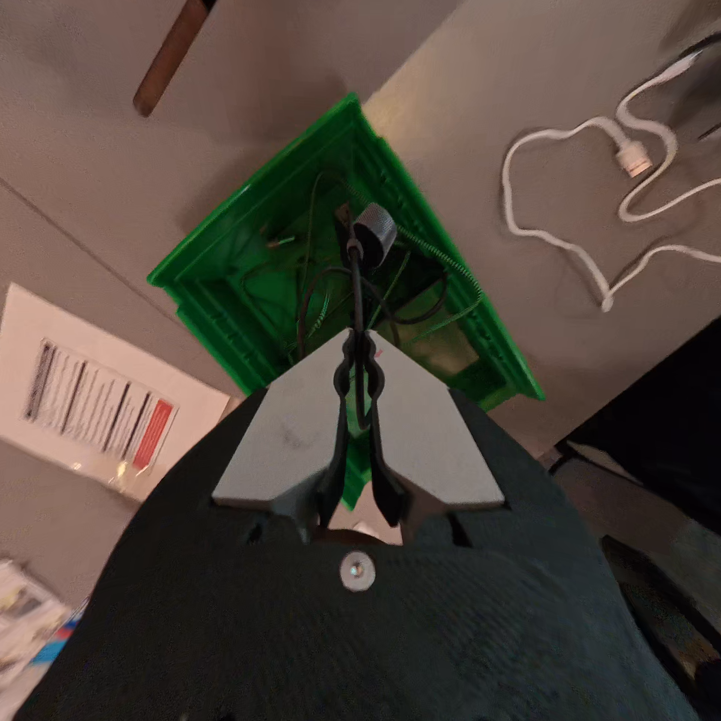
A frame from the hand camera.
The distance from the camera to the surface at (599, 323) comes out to 34.0cm.
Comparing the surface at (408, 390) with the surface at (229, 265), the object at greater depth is the surface at (229, 265).
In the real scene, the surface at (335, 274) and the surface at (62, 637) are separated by 42.7cm, point to point.
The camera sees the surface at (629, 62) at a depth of 27.6cm.
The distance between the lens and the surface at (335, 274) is 33.1cm.
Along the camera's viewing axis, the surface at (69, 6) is 27.9cm out.
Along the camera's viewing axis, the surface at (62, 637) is 27.6cm out.
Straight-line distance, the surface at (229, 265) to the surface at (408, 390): 28.8cm.
